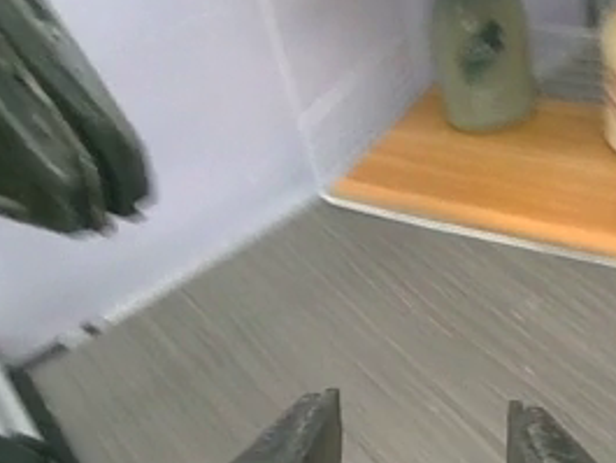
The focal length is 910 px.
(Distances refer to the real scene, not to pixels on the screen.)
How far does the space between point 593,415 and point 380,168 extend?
34.2cm

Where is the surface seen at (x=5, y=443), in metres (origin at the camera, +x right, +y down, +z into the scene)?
(-0.162, 0.115, 0.509)

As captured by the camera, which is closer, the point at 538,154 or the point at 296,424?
the point at 296,424

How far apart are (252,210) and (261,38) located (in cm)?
16.8

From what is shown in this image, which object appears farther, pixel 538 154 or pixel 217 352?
pixel 538 154

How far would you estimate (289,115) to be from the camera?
874mm

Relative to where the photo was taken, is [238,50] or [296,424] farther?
[238,50]

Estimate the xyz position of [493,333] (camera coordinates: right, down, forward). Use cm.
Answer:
(13.7, 7.5, 65.8)

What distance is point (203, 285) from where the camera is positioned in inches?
31.43

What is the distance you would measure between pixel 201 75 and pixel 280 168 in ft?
0.424

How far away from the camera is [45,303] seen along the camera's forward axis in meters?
0.843

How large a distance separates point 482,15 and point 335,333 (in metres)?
0.295

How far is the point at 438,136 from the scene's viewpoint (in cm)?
85.8

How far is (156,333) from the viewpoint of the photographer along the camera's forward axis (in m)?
0.764

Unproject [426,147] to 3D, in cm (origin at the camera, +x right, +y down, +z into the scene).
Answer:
(11.1, -7.7, 84.9)

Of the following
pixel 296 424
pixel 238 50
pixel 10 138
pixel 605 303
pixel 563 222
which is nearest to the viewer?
pixel 296 424

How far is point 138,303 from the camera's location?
31.58 inches

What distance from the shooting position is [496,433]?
1.924 feet

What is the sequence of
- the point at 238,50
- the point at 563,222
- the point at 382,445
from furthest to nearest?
the point at 238,50
the point at 563,222
the point at 382,445

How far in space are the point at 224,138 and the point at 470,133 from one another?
0.225 m

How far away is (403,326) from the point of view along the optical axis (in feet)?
2.262

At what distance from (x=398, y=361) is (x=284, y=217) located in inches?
9.02

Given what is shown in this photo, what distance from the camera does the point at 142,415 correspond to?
2.273ft
